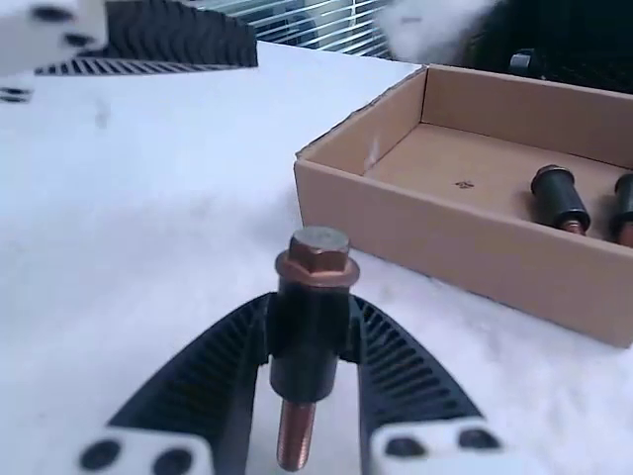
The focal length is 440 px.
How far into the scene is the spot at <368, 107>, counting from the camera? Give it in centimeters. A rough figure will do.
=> ~26 centimeters
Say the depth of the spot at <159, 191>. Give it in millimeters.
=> ~278 millimeters
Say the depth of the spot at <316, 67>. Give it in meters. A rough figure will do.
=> ~0.45 meters
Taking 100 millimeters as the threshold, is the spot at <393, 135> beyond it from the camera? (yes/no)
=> yes
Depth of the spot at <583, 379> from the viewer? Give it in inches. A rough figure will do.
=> ~6 inches
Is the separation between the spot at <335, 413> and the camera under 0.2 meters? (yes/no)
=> yes
